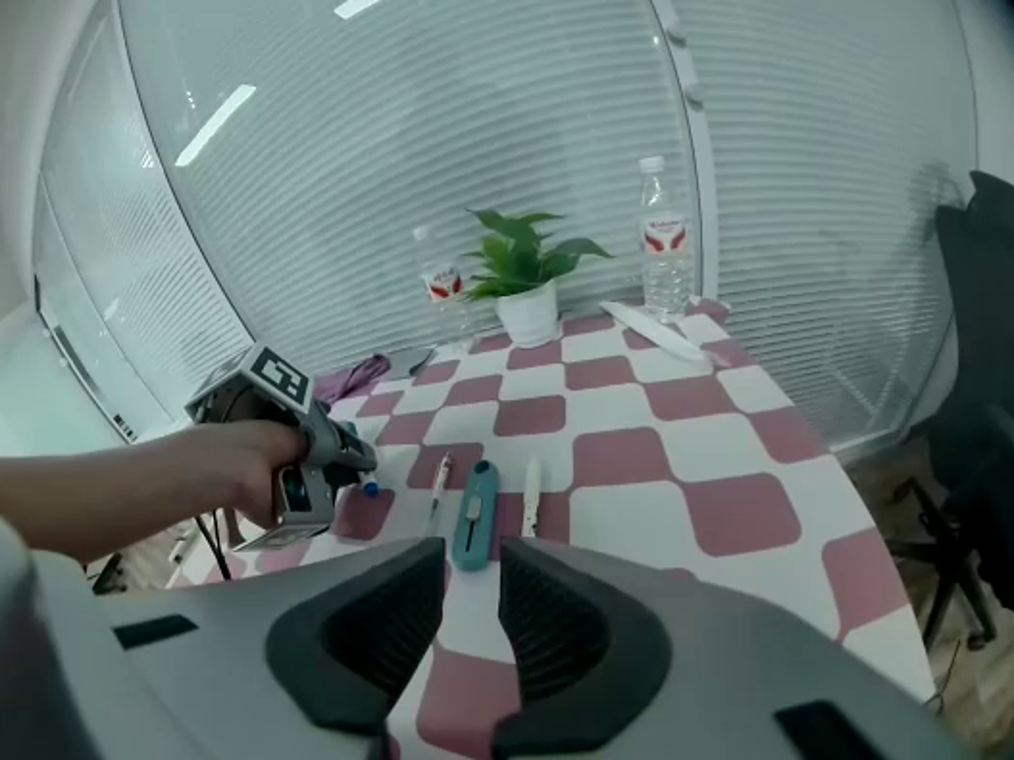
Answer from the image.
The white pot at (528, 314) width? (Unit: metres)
0.083

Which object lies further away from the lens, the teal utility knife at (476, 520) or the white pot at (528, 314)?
white pot

